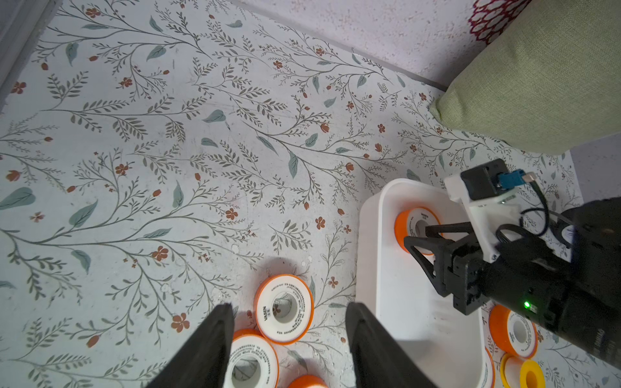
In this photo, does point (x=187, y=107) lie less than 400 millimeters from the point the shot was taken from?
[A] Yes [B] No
[A]

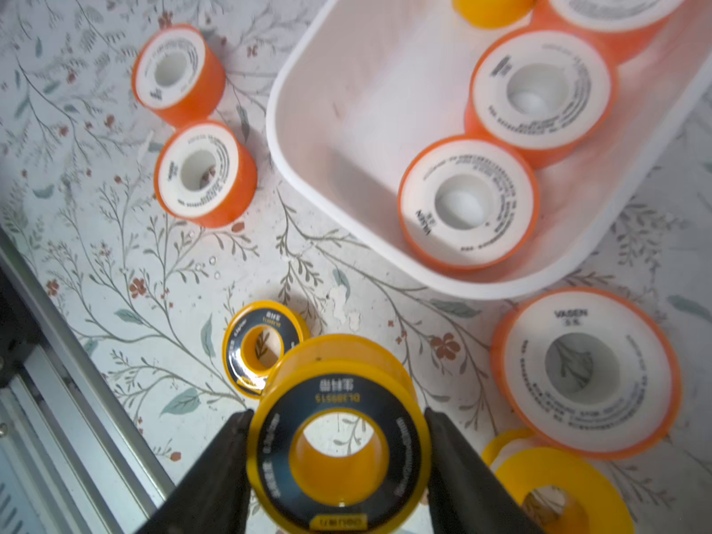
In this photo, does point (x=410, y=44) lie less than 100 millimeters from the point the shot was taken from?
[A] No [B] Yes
[A]

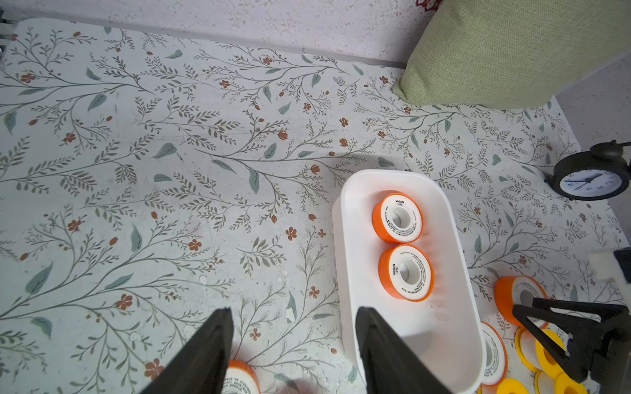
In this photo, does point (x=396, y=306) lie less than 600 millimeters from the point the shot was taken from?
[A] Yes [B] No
[A]

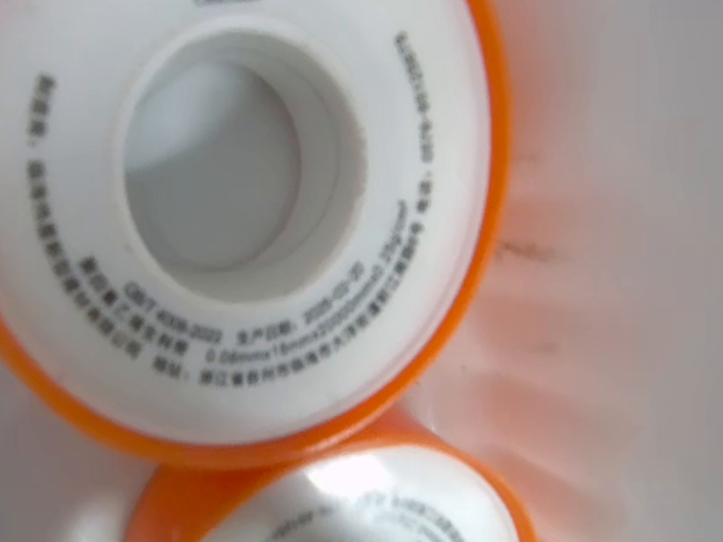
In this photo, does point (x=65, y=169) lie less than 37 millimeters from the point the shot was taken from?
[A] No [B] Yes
[A]

